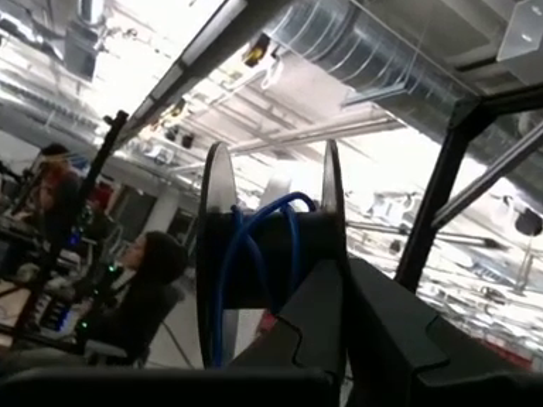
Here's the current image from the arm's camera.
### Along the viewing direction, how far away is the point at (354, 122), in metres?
around 3.906 m

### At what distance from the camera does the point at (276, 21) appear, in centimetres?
around 253.2 cm

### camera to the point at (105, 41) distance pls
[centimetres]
around 432.2 cm

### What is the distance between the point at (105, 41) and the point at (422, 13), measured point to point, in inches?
around 118.1 in

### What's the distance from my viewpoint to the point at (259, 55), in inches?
around 138.1 in

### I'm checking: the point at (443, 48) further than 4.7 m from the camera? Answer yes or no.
no

